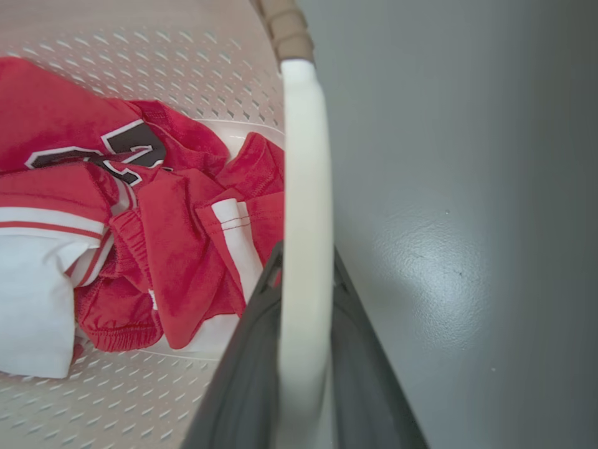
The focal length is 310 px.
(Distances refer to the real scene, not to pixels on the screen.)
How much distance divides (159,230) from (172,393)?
4.19 inches

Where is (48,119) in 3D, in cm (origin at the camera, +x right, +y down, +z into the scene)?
(-13.4, -5.6, 15.5)

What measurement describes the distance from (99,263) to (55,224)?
3.7 cm

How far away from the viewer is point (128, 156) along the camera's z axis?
192 millimetres

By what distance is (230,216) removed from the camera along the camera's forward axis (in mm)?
186

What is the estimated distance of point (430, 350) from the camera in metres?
0.22

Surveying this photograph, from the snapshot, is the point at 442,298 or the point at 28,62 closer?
the point at 28,62

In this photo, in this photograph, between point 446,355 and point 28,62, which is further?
point 446,355

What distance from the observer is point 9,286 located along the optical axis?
17.3 centimetres

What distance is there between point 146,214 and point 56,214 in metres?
0.05

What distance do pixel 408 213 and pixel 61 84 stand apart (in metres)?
0.23

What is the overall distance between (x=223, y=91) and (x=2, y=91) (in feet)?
0.37

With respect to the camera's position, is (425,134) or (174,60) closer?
(174,60)

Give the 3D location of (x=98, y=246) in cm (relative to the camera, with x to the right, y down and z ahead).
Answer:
(-12.2, 1.3, 18.0)

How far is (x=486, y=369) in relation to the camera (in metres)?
0.22

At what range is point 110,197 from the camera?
0.612 feet

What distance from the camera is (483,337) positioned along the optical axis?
21.8cm

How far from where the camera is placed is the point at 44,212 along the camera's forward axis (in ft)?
0.55

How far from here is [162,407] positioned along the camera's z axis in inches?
7.17

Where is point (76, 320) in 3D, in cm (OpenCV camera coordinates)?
(-15.4, 6.7, 20.4)

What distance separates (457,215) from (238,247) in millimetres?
154
